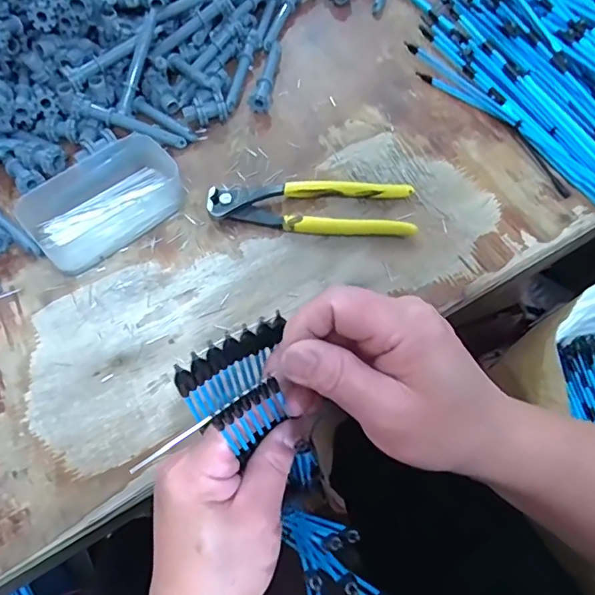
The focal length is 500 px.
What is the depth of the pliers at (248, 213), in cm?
40.3
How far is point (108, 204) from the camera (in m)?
0.38
